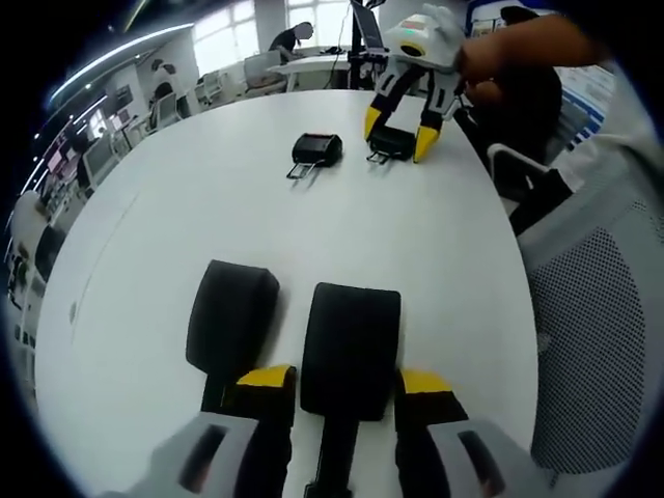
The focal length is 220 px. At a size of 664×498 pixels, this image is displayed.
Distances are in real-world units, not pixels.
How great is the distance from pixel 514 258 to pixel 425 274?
104 mm

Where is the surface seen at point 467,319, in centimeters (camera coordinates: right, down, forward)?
(9.3, 4.0, 13.9)

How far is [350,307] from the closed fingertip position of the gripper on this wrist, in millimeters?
35

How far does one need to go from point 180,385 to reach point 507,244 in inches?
12.32

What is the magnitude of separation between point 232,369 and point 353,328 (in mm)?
75

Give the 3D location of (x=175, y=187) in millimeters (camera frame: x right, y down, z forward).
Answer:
(-231, -108, 230)

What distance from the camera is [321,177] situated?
0.715ft

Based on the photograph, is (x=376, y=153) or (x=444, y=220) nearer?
(x=444, y=220)

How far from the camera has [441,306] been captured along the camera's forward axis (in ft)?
0.475

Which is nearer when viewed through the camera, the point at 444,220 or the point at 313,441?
the point at 313,441

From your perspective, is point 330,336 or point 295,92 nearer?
point 330,336

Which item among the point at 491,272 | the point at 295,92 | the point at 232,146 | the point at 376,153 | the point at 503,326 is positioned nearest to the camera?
the point at 503,326

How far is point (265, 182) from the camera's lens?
0.218m

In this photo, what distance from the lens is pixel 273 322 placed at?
0.461 feet

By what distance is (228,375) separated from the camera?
10.5cm

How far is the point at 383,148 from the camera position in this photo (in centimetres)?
23.1

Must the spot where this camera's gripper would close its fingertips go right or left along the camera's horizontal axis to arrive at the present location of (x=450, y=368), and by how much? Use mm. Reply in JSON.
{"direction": "right", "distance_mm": 70}

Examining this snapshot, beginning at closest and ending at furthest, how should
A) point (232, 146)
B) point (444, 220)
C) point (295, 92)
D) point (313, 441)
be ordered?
point (313, 441)
point (444, 220)
point (232, 146)
point (295, 92)

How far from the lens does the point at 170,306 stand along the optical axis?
0.471 ft

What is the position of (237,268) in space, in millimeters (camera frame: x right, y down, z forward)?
(-67, 2, 131)

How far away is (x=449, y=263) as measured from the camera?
16.3 centimetres

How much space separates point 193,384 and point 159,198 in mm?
257

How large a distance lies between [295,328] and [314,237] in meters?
0.075

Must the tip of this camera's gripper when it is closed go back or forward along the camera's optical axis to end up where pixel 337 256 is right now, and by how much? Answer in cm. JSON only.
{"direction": "forward", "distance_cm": 5.2}

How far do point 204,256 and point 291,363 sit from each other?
0.396 feet

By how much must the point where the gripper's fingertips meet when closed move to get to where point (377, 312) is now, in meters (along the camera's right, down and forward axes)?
(0.016, -0.032, 0.001)

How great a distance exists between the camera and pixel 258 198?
0.204 meters
